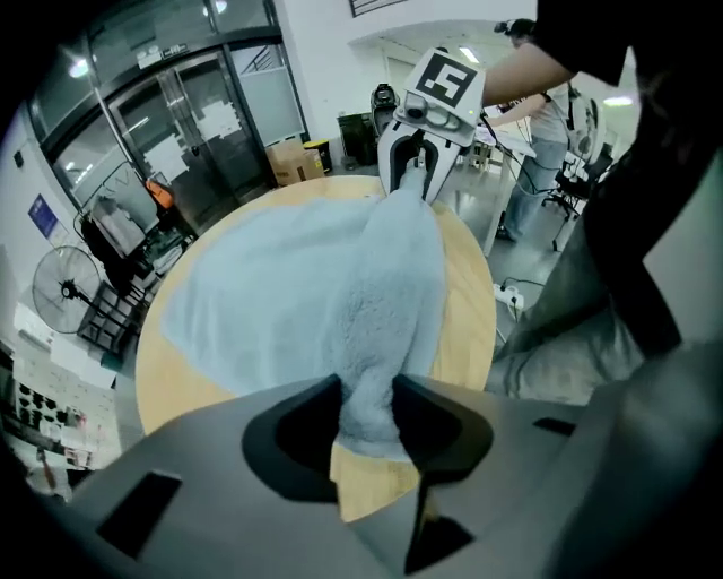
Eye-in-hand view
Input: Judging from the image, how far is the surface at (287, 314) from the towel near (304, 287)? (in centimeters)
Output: 3.0
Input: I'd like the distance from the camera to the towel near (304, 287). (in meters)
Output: 0.155
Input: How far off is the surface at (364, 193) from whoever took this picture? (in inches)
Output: 12.2
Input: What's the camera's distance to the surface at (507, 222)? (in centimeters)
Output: 110.0
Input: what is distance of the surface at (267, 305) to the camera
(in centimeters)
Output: 15.1
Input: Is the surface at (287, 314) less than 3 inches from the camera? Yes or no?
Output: no
